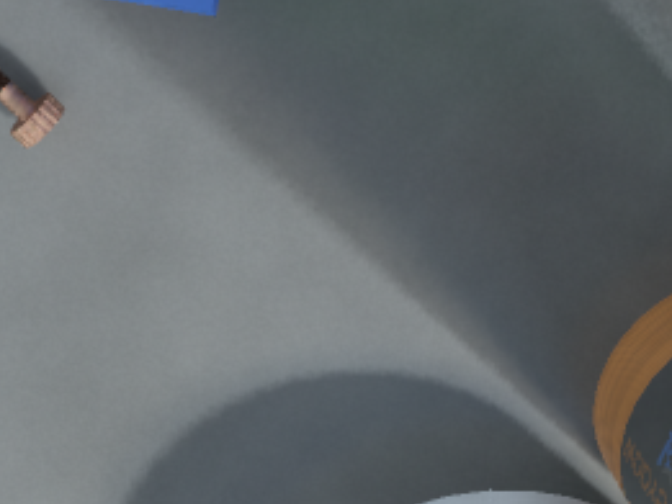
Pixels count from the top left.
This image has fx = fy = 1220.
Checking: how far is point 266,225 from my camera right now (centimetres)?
22.1 cm

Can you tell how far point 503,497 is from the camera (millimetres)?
250 mm

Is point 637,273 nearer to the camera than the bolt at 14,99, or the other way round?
the bolt at 14,99

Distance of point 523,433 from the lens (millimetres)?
247 mm

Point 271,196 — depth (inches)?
8.6 in

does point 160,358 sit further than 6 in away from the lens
yes

